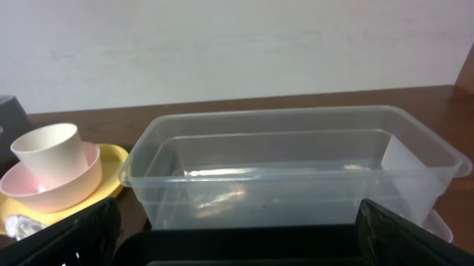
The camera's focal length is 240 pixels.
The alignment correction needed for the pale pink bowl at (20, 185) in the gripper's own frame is 28 centimeters to the left and 12 centimeters down.
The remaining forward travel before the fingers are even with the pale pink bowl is 18 centimeters.
